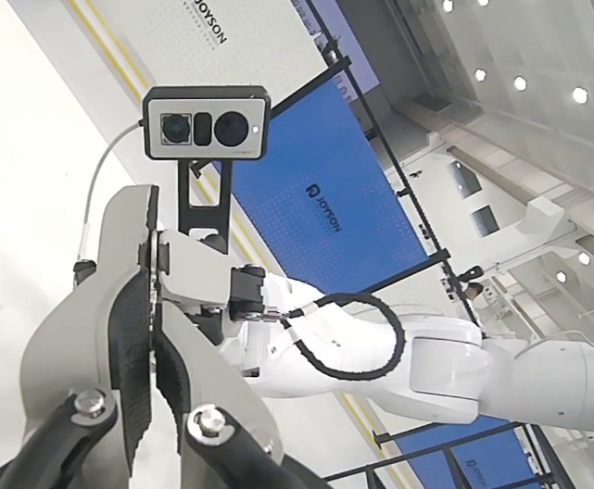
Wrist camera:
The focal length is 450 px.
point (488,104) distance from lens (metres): 9.348
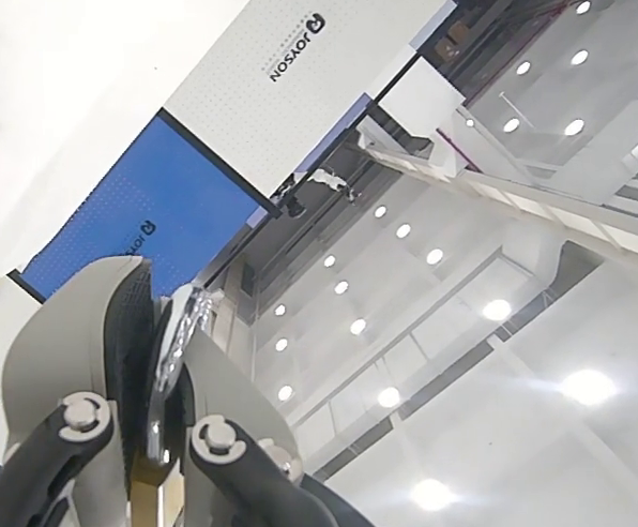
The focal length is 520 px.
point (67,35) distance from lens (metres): 0.200
